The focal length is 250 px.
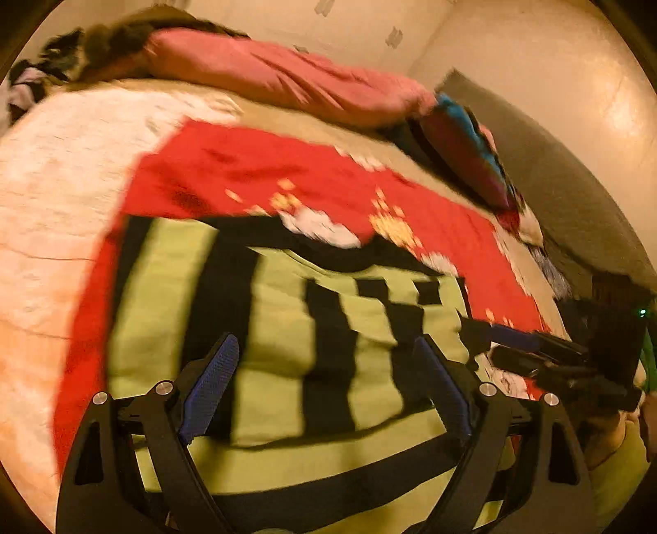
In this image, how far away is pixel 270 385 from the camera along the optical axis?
0.504 feet

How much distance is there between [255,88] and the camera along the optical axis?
20.62 inches

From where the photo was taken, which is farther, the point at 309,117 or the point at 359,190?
the point at 309,117

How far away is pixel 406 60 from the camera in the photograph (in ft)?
6.28

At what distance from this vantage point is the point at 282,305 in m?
0.18

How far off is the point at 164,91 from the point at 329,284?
2.124 ft

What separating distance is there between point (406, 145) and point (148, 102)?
0.78 metres

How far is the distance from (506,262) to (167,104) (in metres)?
0.92

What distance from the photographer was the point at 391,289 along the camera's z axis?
0.920ft

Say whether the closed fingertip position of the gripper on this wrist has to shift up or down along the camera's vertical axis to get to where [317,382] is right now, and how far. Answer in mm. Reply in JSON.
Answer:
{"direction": "down", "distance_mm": 46}

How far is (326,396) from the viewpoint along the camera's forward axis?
0.551ft

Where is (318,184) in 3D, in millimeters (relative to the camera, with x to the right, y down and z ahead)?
(-11, -129, 363)

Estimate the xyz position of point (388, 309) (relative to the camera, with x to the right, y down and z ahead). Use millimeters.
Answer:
(59, 36, 232)

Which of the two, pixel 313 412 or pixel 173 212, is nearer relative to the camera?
pixel 313 412

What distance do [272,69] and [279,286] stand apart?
2.166 feet

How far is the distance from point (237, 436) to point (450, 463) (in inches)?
7.94

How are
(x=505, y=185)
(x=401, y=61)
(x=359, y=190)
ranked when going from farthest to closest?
(x=401, y=61) > (x=505, y=185) > (x=359, y=190)

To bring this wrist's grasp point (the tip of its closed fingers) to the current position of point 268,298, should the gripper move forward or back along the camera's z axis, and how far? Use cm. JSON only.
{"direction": "forward", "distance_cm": 4.4}

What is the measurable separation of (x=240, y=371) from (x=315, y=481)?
0.10m

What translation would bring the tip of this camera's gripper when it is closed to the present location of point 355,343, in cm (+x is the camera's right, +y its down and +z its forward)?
(2.3, 2.2, 5.9)

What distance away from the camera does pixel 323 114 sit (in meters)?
0.62

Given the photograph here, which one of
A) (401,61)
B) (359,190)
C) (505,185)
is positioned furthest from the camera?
(401,61)

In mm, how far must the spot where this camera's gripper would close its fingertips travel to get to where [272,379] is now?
59

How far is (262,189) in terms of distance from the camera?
1.008 ft

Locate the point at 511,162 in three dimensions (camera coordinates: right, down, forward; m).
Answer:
(1.129, -0.661, 1.128)

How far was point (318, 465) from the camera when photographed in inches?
5.58

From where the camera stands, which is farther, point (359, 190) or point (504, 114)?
point (504, 114)
